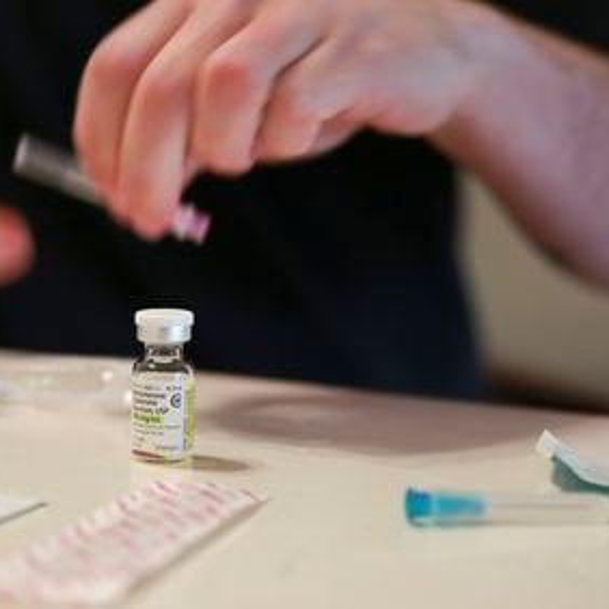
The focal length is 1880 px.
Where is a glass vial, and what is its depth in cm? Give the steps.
Pixel: (163, 387)
Edge pixels: (163, 461), (165, 309)
Apparent size = sqrt((165 - 163)^2 + (461 - 309)^2) = 152 px
True size ≈ 3.6 cm
Distance from the camera = focal length * true size / apparent size = 1880 * 3.6 / 152 = 44.5 cm
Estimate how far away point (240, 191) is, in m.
0.699
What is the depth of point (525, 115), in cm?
57.6
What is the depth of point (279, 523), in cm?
41.9
